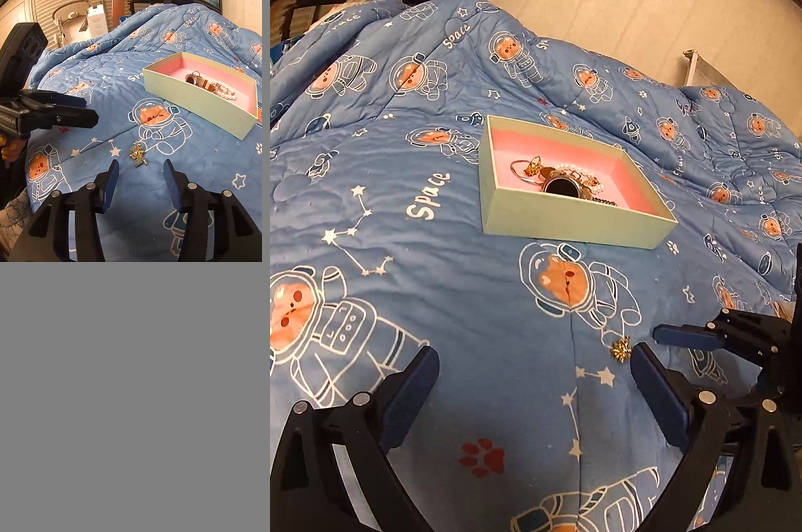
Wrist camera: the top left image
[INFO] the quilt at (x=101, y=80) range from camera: 0.278 m
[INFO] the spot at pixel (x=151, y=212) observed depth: 0.094 m
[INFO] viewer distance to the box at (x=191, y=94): 0.158 m
